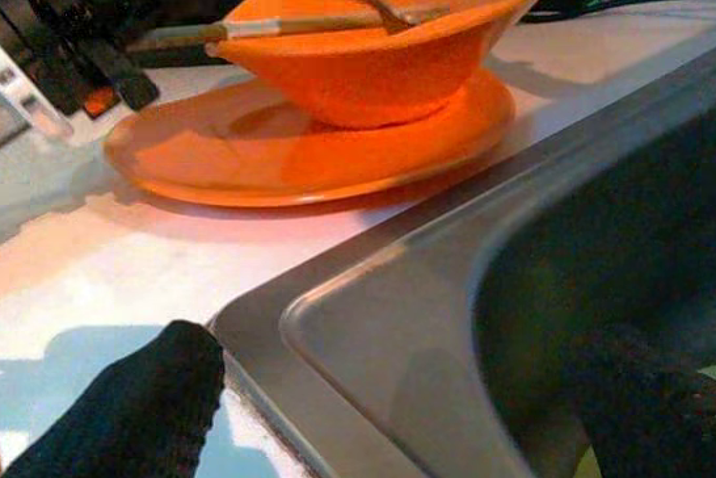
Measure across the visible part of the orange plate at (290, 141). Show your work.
True size ≈ 21.3 cm
Opposite edges: (105, 150), (502, 132)
Apparent size = √((502 - 105)² + (150 - 132)²) = 397 px
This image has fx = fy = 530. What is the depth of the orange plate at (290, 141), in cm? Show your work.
Distance = focal length · true size / apparent size = 530 · 21.3 / 397 = 28.4 cm
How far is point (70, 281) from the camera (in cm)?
23.2
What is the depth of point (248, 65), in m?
0.24
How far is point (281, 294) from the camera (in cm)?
19.4
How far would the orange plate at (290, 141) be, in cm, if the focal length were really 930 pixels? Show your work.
Distance = focal length · true size / apparent size = 930 · 21.3 / 397 = 49.9 cm
